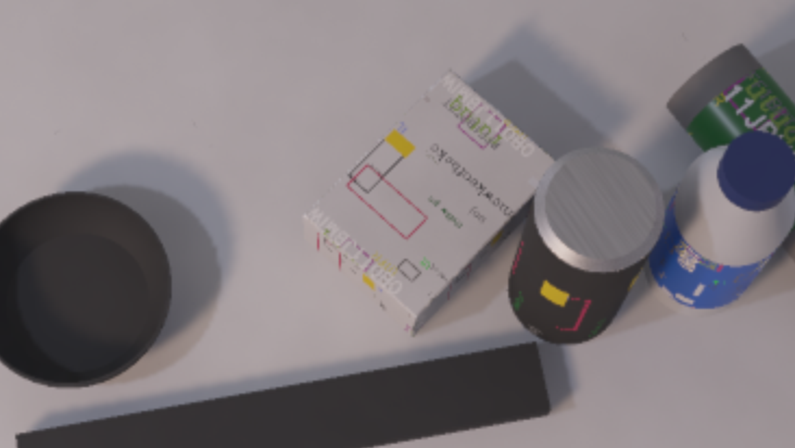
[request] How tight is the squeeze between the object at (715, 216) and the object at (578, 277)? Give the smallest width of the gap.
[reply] 0.5 inches
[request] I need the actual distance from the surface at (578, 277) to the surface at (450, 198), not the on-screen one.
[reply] 4.3 inches
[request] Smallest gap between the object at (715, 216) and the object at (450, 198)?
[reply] 2.0 inches
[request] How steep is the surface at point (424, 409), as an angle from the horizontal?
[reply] 0°
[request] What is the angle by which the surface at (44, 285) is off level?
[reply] 0°
